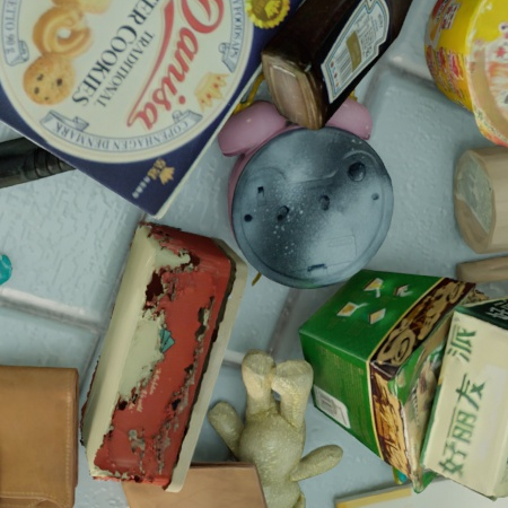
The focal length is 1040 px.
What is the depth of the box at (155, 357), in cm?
71.1
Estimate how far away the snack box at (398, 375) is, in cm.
73.5
